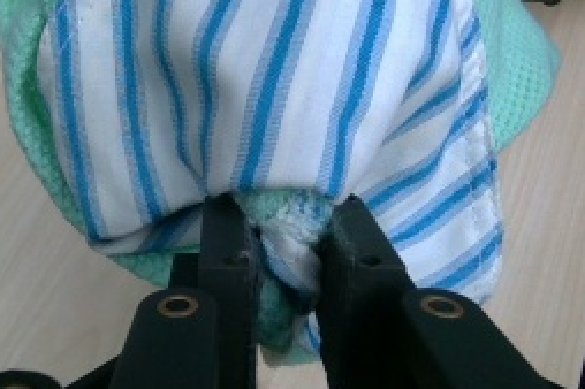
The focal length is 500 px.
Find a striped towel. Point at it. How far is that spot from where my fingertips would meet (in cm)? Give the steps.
Where the fingertips would meet: pixel (280, 224), depth ~ 11.2 cm
Striped towel: pixel (266, 67), depth ~ 8.4 cm
Ahead = object depth - fingertip depth = 8.4 - 11.2 = -2.8 cm
Right of the fingertips ~ -0.5 cm
Down from the fingertips ~ -2.8 cm
Distance = sqrt(ahead**2 + right**2 + down**2) = sqrt((-2.8)**2 + (-0.5)**2 + (-2.8)**2) = 4.0 cm
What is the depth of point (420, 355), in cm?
6.3
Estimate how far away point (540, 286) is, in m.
0.266
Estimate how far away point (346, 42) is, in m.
0.084
